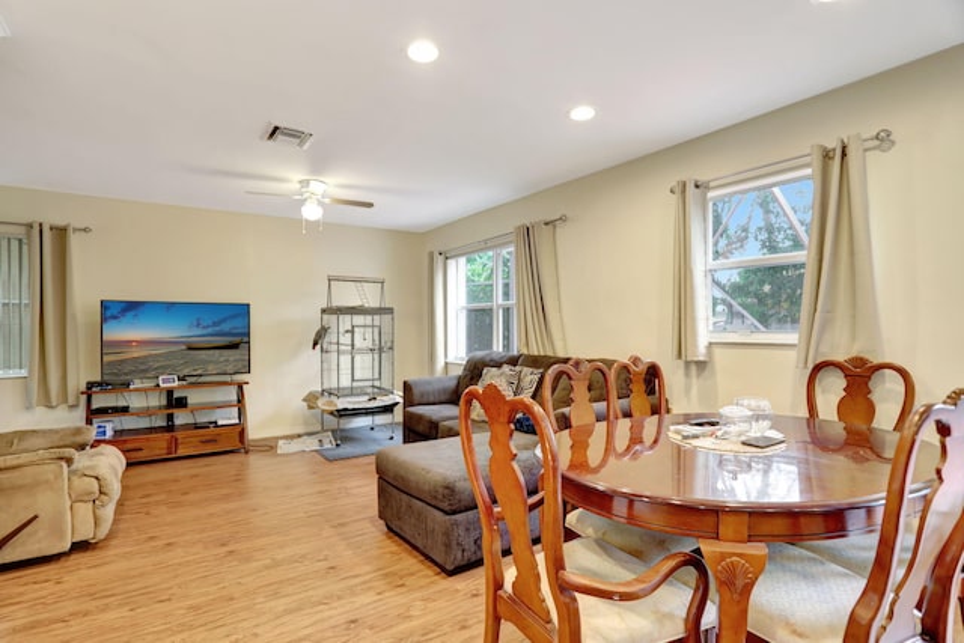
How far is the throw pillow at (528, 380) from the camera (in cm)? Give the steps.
Edges: (531, 367), (526, 397)
True size ≈ 24.7 cm
Apparent size = √((531 - 526)² + (397 - 367)²) = 30 px
Focal length ≈ 490 px
Depth = focal length × true size / apparent size = 490 × 24.7 / 30 = 403.4 cm
